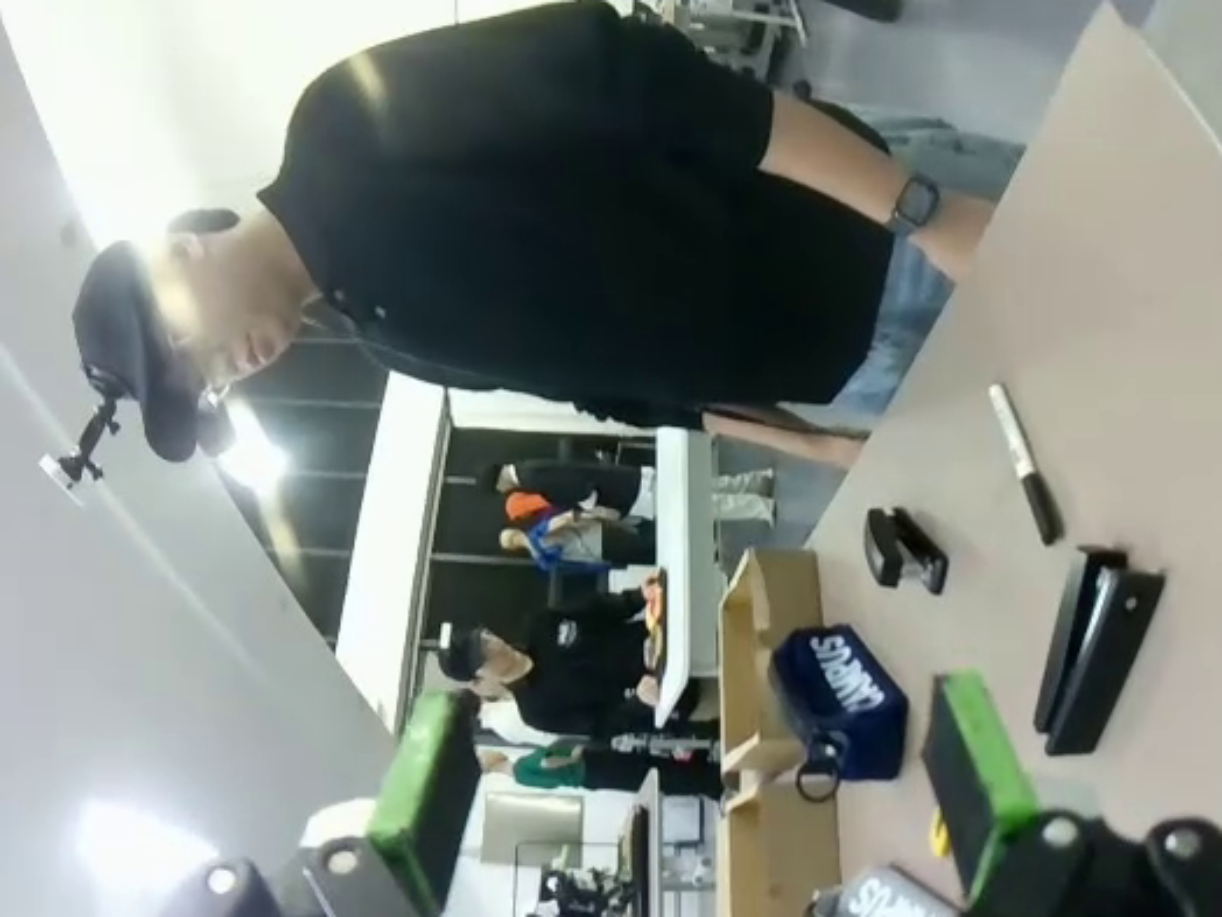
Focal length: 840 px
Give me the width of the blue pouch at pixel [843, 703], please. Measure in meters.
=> It's about 0.106 meters across.
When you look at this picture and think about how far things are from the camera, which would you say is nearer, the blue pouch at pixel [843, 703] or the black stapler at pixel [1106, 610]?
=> The black stapler is nearer.
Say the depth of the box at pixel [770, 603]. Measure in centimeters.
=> That's 95.9 centimeters.
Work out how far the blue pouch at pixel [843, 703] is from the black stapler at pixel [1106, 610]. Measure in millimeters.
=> Around 385 millimeters, point to point.
